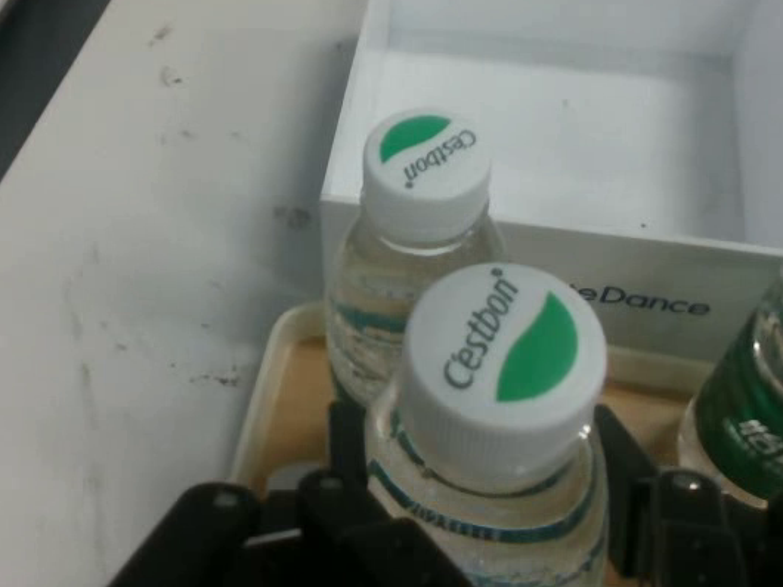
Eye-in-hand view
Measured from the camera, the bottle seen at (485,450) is 14.2 cm away.
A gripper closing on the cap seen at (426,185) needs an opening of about 3.0 cm.
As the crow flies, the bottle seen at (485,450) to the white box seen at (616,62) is 41.1 cm.
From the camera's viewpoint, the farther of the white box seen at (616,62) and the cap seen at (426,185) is the white box.
